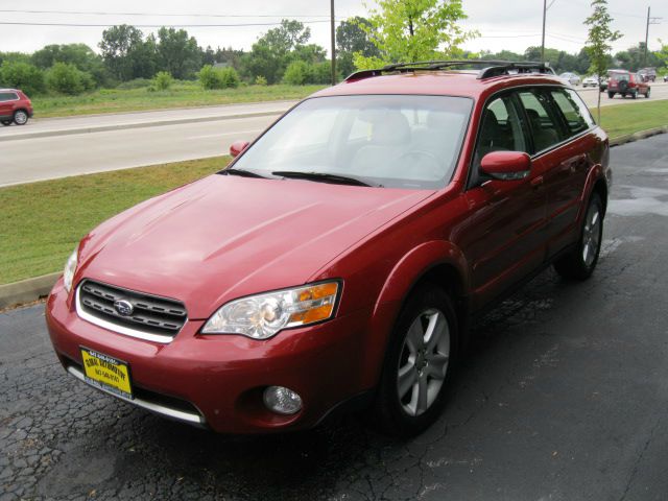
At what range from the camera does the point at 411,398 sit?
3115mm

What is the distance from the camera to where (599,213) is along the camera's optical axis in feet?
18.5

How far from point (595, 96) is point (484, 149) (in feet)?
131

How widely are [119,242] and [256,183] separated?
3.00 ft

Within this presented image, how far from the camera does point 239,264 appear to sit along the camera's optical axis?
2.72 meters

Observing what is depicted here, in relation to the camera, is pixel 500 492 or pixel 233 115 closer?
pixel 500 492

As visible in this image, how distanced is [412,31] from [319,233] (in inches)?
400

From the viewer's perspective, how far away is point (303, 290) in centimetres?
256

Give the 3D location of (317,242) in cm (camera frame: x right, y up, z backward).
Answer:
(-7, 3, -281)

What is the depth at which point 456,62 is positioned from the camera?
16.5 feet

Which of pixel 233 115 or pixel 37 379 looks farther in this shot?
pixel 233 115

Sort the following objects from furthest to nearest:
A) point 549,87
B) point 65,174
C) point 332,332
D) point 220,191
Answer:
point 65,174 → point 549,87 → point 220,191 → point 332,332

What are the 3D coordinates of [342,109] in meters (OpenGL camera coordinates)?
(0.06, 0.92, -4.22)

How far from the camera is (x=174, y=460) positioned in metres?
3.00

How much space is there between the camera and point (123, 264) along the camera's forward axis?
289 cm

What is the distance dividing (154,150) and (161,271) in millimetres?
14306

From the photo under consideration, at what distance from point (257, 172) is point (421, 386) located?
1.65 metres

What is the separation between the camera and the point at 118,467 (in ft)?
9.71

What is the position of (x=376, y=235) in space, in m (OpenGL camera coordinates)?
(0.19, 0.07, -2.87)

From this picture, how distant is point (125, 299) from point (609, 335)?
324 cm

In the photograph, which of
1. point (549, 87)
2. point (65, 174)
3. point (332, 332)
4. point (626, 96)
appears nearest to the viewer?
point (332, 332)

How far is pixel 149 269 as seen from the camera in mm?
2795

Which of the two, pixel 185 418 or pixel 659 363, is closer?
pixel 185 418
